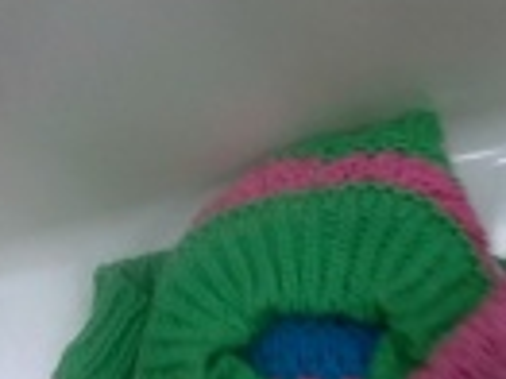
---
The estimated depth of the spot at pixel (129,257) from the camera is 17cm.
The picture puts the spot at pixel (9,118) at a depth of 13cm.
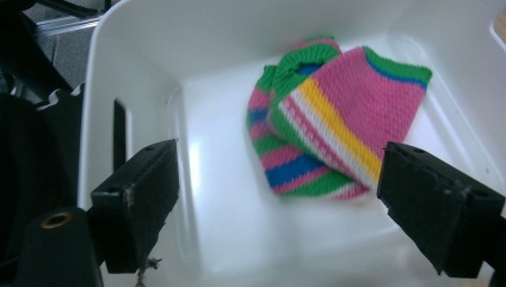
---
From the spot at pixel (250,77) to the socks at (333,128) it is 11cm.
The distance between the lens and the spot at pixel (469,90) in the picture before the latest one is 17cm.
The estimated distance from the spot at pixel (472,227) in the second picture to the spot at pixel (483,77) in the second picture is 20cm.
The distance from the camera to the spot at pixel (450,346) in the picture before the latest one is 12cm.
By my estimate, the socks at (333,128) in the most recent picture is 18cm from the camera.
